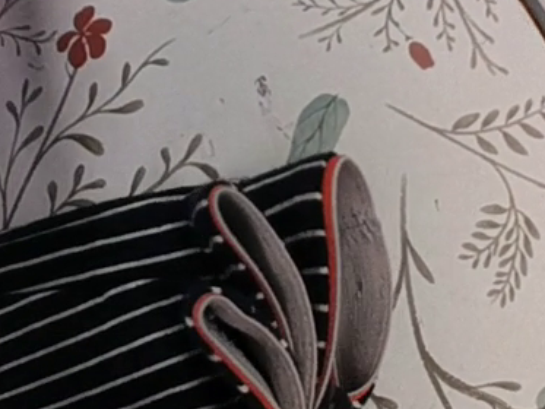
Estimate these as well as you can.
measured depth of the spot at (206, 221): 11 centimeters.
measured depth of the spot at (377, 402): 11 centimeters.
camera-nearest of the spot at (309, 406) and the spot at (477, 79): The spot at (309, 406).
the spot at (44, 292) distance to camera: 12 centimeters.
